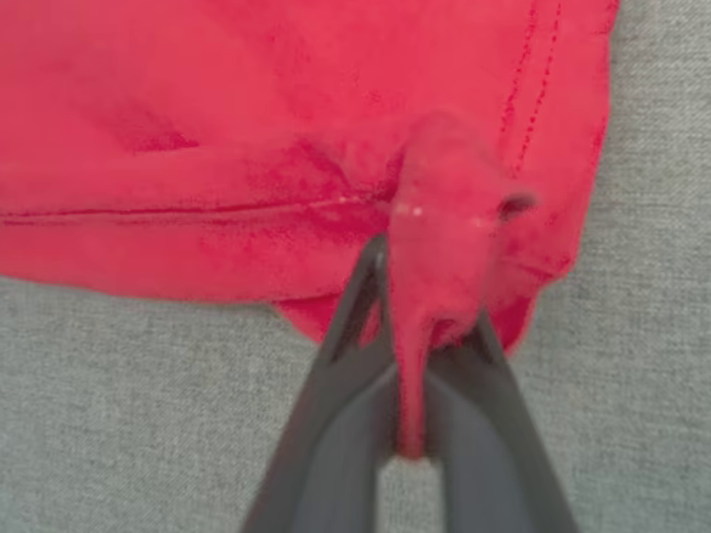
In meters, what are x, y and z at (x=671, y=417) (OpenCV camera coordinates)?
(0.064, 0.030, 0.143)

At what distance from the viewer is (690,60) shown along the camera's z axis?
14.4 cm

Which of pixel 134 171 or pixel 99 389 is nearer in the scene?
pixel 134 171

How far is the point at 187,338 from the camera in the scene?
0.618 feet

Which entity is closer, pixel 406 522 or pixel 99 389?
pixel 406 522

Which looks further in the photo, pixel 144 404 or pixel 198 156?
pixel 144 404

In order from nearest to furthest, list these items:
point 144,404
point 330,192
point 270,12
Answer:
point 330,192 → point 270,12 → point 144,404

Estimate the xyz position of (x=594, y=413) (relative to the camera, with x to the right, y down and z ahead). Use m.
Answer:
(0.050, 0.030, 0.148)

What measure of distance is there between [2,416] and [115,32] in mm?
118

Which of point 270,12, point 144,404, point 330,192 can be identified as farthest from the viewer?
point 144,404

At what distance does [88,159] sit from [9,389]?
0.080 meters

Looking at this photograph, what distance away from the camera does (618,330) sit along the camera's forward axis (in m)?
0.147

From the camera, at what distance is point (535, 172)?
0.143m

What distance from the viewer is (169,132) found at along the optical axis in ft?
0.565

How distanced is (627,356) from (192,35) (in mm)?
128

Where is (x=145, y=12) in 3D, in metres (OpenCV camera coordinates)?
(-0.056, -0.067, 0.182)

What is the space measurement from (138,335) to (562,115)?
12.5 cm

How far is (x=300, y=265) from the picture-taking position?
0.155 m

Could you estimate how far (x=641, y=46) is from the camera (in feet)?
0.483

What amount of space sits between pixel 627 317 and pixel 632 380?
0.042 feet

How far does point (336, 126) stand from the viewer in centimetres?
14.7

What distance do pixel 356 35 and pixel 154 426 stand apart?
0.114 meters

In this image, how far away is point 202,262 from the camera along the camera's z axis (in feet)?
0.546
